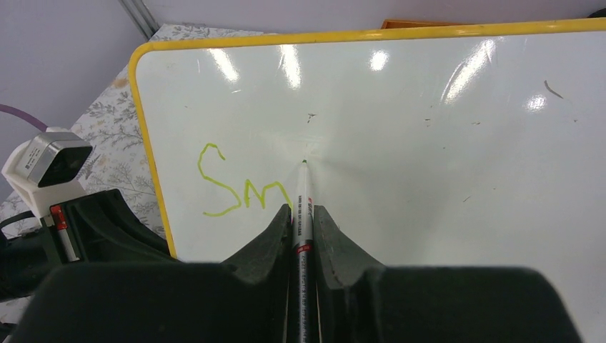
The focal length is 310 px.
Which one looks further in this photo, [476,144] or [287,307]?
[476,144]

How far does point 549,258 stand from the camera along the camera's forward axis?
200 mm

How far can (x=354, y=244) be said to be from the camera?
96 millimetres

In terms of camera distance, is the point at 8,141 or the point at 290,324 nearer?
the point at 290,324

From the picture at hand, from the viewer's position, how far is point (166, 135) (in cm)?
23.4

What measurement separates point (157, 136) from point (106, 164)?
13.25 inches

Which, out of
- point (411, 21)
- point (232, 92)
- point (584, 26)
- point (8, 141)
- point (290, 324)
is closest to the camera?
point (290, 324)

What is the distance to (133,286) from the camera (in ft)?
0.107

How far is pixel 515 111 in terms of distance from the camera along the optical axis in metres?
0.173

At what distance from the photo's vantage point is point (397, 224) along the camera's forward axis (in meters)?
0.217

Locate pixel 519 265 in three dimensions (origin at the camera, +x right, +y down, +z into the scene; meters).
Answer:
(0.144, 0.061, 0.205)

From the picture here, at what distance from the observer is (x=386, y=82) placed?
183mm

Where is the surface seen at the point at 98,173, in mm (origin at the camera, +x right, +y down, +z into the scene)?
(-333, -3, 492)

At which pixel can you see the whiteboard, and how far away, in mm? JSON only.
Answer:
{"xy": [429, 143], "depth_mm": 190}

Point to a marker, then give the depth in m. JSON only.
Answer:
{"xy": [305, 187], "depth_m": 0.155}

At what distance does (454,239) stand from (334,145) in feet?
0.345

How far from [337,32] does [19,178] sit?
0.896ft

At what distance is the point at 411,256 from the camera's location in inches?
8.85

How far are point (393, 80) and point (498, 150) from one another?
0.247ft
